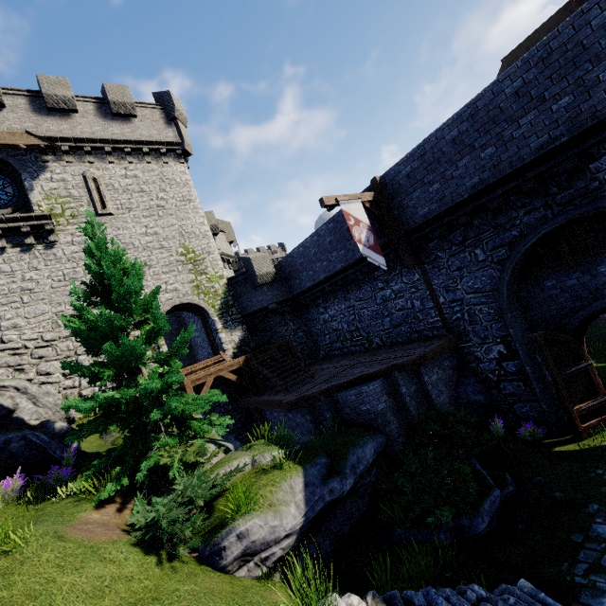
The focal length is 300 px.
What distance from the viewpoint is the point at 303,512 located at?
6.45 m

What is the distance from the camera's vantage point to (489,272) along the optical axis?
416 inches

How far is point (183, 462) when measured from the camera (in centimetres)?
784

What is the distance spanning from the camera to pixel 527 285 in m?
10.6

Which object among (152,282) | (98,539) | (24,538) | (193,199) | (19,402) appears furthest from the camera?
(193,199)

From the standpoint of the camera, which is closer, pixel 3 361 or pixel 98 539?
pixel 98 539

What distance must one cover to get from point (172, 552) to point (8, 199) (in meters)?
18.6

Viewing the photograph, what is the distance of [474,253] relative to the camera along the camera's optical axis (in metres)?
10.8

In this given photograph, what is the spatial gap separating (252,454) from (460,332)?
8945mm

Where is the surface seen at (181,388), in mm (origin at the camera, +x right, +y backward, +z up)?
(-6158, -15336, -4337)

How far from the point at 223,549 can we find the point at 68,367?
222 inches

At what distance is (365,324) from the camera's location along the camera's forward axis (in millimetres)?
15914

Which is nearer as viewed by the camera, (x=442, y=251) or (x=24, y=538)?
(x=24, y=538)

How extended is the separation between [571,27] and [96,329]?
1391 centimetres

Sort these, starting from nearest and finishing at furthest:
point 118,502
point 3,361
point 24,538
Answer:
point 24,538 < point 118,502 < point 3,361

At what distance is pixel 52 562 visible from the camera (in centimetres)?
465

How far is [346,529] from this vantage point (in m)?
7.61

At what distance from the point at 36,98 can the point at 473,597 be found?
83.1ft

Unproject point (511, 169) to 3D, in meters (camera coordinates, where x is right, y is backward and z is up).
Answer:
(6.10, -8.85, 3.91)

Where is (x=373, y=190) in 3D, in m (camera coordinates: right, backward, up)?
(2.98, -12.80, 4.74)

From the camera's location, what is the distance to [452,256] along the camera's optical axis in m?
11.4

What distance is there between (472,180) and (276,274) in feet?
40.7
